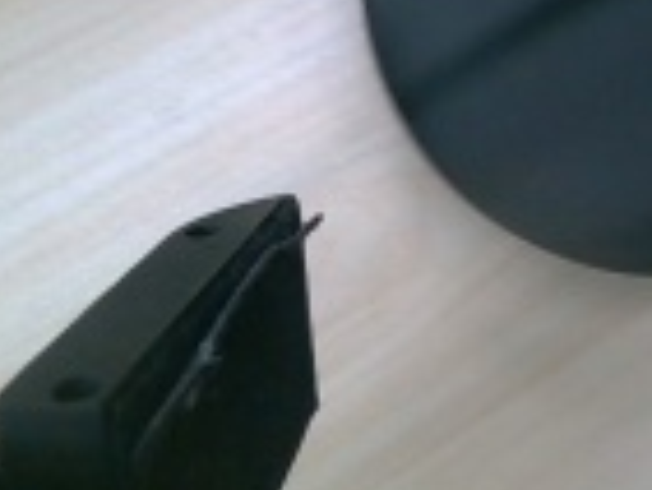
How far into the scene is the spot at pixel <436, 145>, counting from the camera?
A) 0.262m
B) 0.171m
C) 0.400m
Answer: A
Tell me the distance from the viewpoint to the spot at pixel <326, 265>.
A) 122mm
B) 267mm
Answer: B
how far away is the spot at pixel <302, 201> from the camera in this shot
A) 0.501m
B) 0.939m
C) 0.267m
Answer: C
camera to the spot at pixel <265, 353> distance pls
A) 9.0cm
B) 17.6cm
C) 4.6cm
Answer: A
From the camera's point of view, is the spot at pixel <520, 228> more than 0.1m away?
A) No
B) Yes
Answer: B
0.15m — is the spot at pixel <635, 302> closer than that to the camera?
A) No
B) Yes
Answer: A
